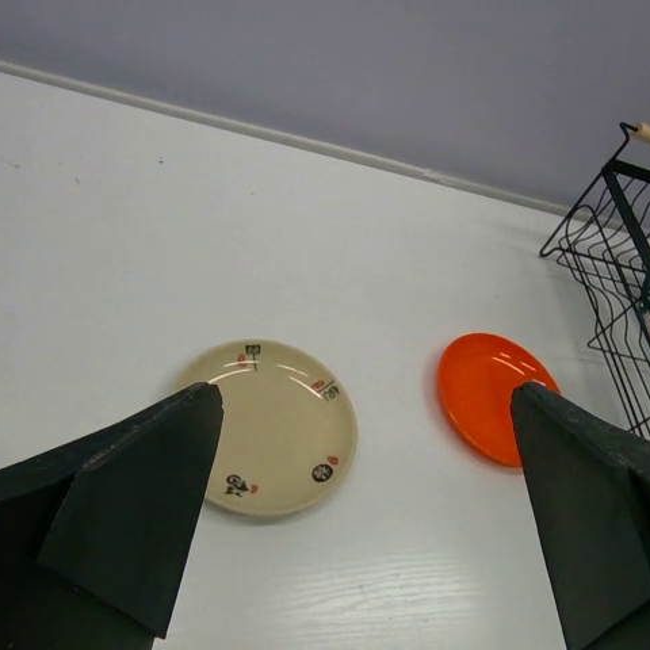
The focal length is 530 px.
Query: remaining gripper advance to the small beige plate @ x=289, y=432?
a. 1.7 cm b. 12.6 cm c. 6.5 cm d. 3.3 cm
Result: b
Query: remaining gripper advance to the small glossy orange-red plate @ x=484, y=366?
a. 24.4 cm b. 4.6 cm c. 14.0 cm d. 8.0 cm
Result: a
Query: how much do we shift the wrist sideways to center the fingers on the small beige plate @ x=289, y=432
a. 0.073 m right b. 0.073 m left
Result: b
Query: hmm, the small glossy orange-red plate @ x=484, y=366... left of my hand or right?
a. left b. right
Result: b
